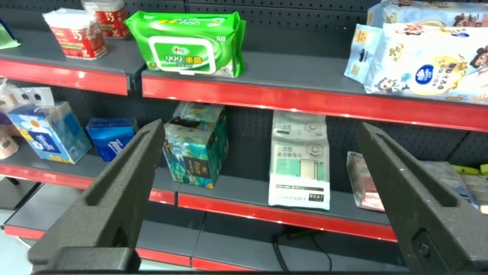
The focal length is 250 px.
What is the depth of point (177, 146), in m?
0.649
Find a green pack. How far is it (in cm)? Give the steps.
Position in the image: (191, 43)
Edge pixels: (138, 43), (241, 44)
Size in the image = √((241 − 138)² + (44 − 43)²) = 103 px
Real size ≈ 18.1 cm
Depth = focal length × real size / size in the image = 250 × 18.1 / 103 = 43.9 cm
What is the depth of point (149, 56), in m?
0.461
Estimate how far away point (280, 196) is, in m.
0.701
